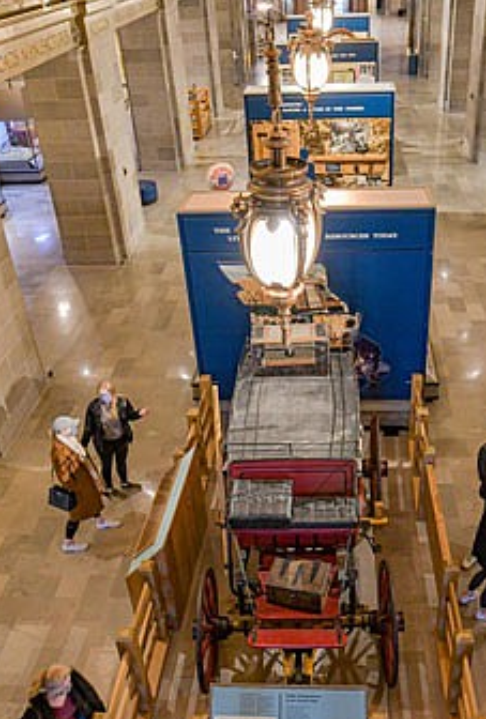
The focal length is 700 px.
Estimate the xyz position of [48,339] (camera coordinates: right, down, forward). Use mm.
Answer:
(-2830, -334, 10534)

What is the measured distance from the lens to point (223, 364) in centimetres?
858

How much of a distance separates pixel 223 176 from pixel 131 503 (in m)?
4.46

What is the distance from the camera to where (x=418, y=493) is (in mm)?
6938

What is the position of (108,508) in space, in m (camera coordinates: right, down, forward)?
(-1.36, 1.50, 7.48)

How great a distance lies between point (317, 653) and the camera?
575 cm

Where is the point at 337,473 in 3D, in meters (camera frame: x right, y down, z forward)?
(0.70, 0.83, 5.22)

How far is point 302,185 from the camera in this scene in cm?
383

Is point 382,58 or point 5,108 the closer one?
point 5,108

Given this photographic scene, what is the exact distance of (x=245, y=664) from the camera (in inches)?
227

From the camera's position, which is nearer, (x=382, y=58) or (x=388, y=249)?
(x=388, y=249)

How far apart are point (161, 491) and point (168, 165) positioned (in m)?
12.2

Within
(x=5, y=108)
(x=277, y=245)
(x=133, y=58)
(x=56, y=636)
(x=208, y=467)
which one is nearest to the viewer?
(x=277, y=245)

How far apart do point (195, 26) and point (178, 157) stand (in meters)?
5.61

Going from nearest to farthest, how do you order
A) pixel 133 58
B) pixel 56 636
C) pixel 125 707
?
pixel 125 707, pixel 56 636, pixel 133 58

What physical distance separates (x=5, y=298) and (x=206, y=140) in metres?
12.4

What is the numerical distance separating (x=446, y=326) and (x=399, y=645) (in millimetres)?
5229

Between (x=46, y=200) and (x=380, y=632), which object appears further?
(x=46, y=200)

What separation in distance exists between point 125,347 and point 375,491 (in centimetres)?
481

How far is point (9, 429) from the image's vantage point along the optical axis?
8.47 metres

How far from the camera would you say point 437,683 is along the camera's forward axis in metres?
5.46

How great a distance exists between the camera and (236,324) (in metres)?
8.23

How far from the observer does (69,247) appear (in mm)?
12596
